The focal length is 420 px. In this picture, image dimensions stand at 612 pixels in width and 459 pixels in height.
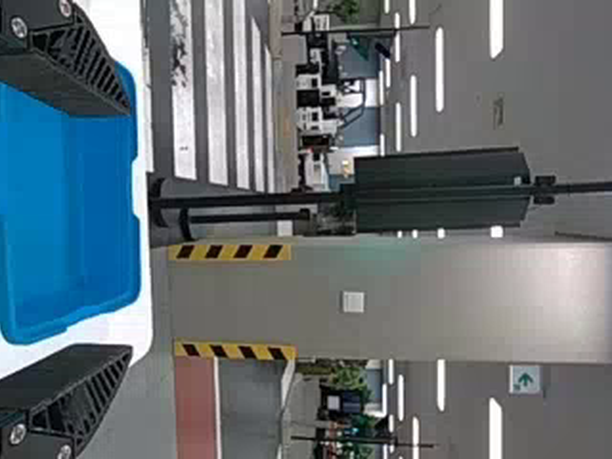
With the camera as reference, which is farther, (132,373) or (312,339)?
(312,339)

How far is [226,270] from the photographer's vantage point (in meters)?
2.603

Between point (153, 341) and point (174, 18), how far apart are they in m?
2.149

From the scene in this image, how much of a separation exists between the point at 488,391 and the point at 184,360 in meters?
3.504

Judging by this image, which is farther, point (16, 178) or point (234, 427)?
point (234, 427)

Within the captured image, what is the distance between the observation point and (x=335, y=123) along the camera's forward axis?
33.175ft

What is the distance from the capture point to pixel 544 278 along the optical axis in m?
2.439

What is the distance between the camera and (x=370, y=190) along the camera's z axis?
1.772 meters

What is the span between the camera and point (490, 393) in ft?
15.228

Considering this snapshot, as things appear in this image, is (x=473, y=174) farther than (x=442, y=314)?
No

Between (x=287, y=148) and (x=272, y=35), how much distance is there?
2052 mm

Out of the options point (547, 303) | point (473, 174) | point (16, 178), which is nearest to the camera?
point (16, 178)

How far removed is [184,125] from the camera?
2.960m

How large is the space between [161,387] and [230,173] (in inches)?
89.64

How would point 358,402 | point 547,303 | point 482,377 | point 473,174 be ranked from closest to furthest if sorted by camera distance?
point 473,174 → point 547,303 → point 482,377 → point 358,402

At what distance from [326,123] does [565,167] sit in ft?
24.298

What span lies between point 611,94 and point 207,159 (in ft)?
9.184

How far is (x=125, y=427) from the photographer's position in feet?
6.817

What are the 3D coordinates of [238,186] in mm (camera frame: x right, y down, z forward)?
(-744, -469, 4481)

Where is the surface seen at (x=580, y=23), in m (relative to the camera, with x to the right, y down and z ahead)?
(1.846, -1.391, 2.889)

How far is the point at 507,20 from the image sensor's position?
4107mm

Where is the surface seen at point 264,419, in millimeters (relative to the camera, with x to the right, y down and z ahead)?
(-559, 2551, 5533)

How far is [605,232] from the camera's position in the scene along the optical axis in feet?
8.656
